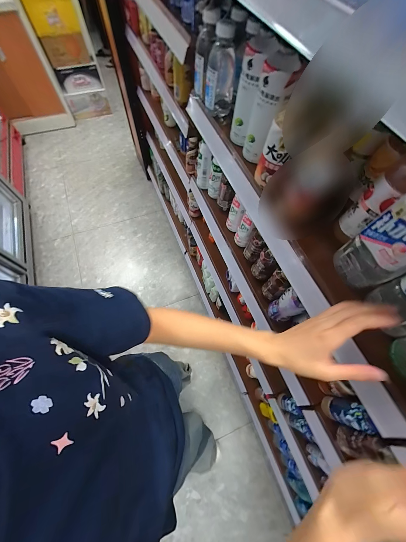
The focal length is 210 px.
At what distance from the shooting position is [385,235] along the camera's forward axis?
290 millimetres

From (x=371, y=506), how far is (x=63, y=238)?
7.226 feet

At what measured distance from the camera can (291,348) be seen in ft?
0.92

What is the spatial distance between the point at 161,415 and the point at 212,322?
0.636 feet

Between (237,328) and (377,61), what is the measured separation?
3.995ft

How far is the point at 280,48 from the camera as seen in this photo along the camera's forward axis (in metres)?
0.35

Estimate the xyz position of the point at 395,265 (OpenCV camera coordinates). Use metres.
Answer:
(0.269, -0.008, 0.294)

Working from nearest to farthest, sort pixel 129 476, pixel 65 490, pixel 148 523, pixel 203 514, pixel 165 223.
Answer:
pixel 65 490, pixel 129 476, pixel 148 523, pixel 203 514, pixel 165 223

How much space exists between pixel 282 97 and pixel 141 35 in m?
1.14

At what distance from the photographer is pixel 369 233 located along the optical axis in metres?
0.31

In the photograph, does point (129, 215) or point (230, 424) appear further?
point (129, 215)

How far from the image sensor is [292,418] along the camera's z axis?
75.3cm

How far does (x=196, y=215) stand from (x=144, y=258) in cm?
72.1

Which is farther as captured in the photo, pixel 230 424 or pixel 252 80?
pixel 230 424

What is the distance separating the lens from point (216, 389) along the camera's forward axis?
4.287 ft

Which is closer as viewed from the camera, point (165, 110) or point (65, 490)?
point (65, 490)

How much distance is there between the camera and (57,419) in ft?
0.59

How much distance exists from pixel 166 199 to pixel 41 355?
172.2 cm

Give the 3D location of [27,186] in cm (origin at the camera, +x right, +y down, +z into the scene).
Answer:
(-169.1, -81.5, 203.2)

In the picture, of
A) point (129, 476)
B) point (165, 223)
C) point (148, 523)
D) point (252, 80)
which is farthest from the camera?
point (165, 223)

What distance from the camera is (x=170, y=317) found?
1.173 feet

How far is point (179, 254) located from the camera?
1.68 m

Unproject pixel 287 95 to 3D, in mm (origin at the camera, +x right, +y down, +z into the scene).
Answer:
(157, -325, 392)
